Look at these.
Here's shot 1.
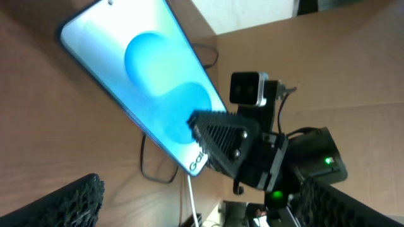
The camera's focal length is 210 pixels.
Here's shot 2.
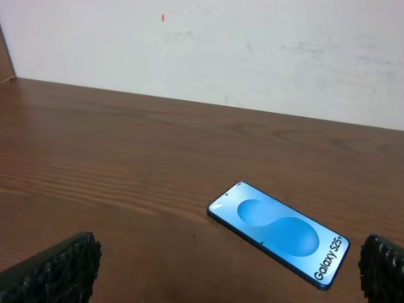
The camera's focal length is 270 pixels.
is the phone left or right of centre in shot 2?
right

